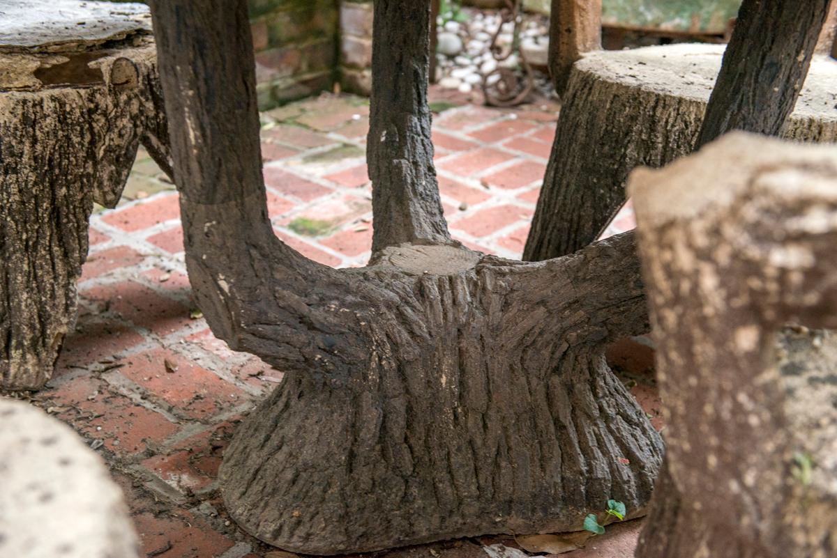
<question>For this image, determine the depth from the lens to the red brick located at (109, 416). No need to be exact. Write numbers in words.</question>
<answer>Six feet</answer>
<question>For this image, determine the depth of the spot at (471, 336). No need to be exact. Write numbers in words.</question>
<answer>Five feet</answer>
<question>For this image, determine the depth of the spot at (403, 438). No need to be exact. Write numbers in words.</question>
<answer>Five feet</answer>
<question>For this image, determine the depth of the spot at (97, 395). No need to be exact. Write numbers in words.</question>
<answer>Six feet</answer>
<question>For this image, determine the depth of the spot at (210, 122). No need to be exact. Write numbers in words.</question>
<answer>Four feet</answer>
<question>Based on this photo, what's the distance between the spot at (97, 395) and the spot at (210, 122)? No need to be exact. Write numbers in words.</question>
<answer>Two feet</answer>
